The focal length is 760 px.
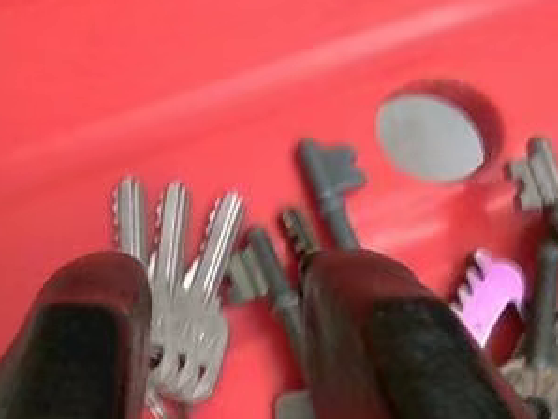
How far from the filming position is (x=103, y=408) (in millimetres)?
61

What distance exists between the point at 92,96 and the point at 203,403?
0.246 feet

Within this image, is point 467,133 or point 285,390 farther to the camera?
point 467,133

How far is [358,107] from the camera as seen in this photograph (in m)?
0.187

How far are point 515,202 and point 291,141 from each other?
0.171 ft

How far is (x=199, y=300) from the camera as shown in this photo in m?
0.160

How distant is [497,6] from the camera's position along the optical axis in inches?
7.99

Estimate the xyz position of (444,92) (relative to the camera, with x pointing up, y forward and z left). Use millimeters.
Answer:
(29, 195, -40)

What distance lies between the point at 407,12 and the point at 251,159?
2.27 inches

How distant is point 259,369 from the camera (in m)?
0.159

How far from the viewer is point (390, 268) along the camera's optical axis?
87 mm

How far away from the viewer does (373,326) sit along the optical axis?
7.3cm

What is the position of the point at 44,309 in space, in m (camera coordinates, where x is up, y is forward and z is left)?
(-0.010, 0.074, 0.024)

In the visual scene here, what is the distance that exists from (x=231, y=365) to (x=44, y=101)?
74mm

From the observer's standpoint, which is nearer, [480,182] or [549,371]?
[549,371]

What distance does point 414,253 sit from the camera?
177 mm

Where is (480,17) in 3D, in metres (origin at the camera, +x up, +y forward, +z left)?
(0.048, 0.201, -0.050)

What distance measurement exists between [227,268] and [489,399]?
0.347 ft

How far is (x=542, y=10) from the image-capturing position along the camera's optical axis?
20.5 cm

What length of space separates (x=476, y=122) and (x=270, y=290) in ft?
0.238
